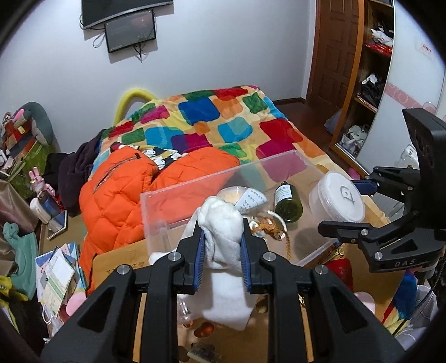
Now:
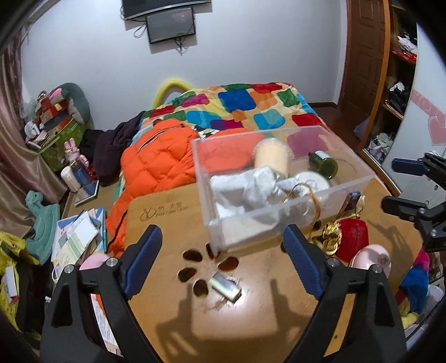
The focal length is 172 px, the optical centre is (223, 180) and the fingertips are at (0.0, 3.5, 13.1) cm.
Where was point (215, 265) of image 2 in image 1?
[191, 333]
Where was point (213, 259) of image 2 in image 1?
[188, 327]
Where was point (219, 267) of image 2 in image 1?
[195, 334]
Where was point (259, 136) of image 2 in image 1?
[215, 178]
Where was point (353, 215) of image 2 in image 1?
[336, 254]
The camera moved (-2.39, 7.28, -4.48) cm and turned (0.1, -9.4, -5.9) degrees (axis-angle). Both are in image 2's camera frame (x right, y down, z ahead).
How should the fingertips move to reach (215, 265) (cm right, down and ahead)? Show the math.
In image 1: (191, 333)
Lens distortion: too large to triangulate
Estimated depth ≈ 19.2 cm
Right of the camera ≈ -0.9 cm
Down from the camera ≈ 10.5 cm
From the fingertips = (right, down, depth) - fingertips = (-0.9, 10.5, 19.2) - (0.0, 3.5, 13.1) = (-0.9, 7.0, 6.1) cm
If I closed now, would that point be between the fingertips? no
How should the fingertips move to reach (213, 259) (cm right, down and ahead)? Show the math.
In image 1: (188, 327)
Lens distortion: too large to triangulate
Estimated depth ≈ 19.8 cm
Right of the camera ≈ -1.2 cm
Down from the camera ≈ 9.8 cm
From the fingertips = (right, down, depth) - fingertips = (-1.2, 9.8, 19.8) - (0.0, 3.5, 13.1) = (-1.2, 6.3, 6.7) cm
If I closed now, would that point be between the fingertips? no
